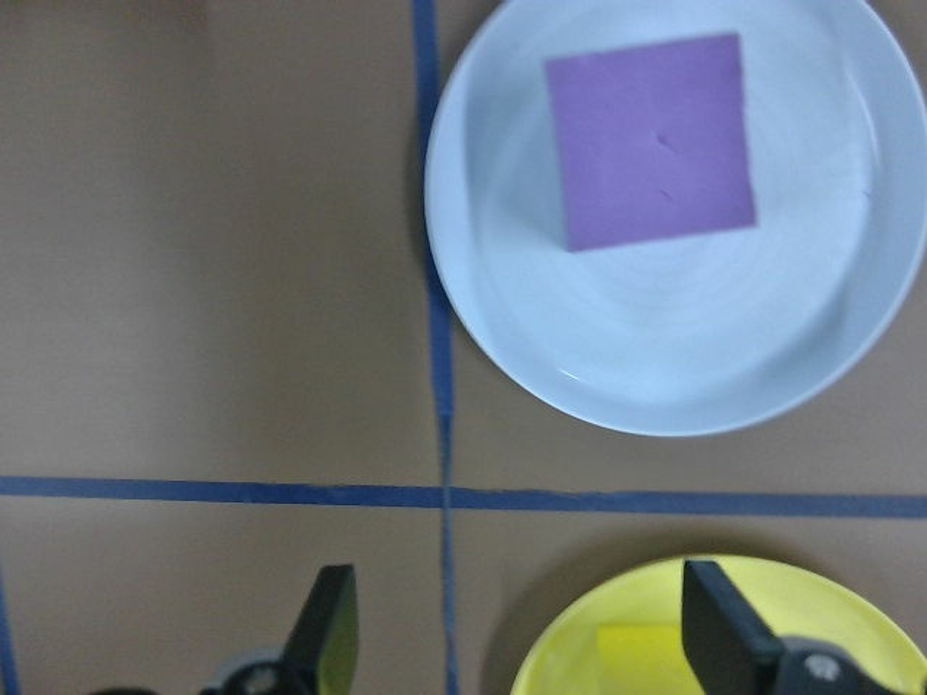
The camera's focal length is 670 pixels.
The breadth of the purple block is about 0.073 meters.
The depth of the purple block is 0.267 meters.
